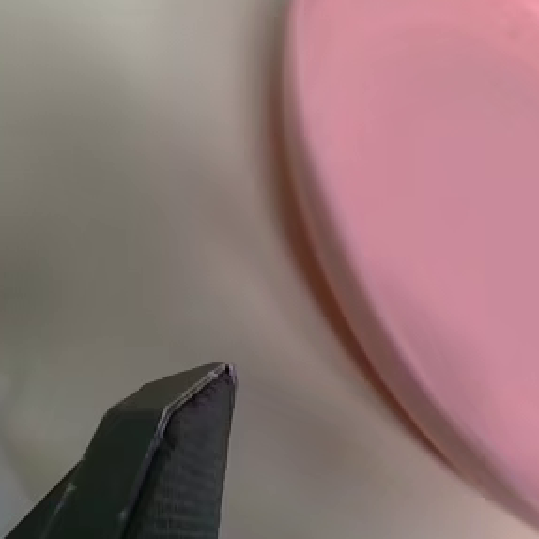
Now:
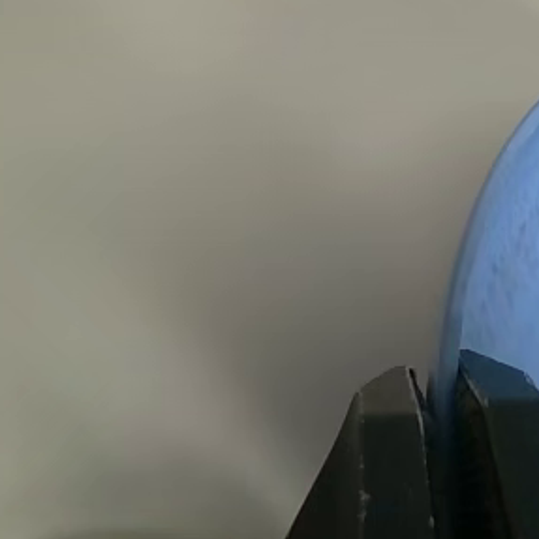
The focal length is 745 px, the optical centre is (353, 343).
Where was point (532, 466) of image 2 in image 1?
on the gripper
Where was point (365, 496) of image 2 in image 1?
on the gripper
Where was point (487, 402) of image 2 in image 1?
on the gripper
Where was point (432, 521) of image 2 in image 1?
on the gripper
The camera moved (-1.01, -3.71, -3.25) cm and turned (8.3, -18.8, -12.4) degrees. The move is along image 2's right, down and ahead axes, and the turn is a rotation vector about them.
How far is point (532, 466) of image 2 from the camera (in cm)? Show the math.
Match in image 1: it moves with the camera, so can't triangulate
Depth ≈ 7.0 cm
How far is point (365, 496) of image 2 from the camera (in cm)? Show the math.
Match in image 1: it moves with the camera, so can't triangulate
Depth ≈ 6.7 cm
